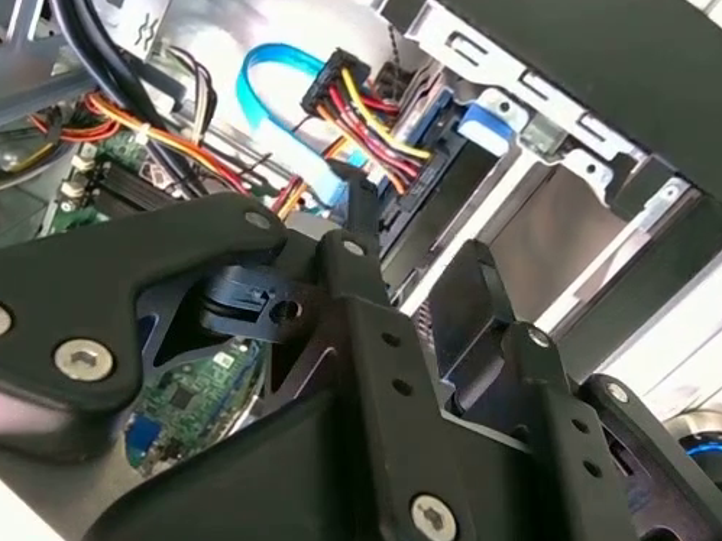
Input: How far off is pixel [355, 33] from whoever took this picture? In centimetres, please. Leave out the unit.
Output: 32.2
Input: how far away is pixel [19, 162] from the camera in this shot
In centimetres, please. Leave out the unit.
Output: 36.4
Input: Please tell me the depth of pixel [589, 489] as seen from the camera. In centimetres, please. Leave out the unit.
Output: 8.1
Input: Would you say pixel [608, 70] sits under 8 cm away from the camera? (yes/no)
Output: no
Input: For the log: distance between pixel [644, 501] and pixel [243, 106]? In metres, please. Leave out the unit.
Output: 0.144
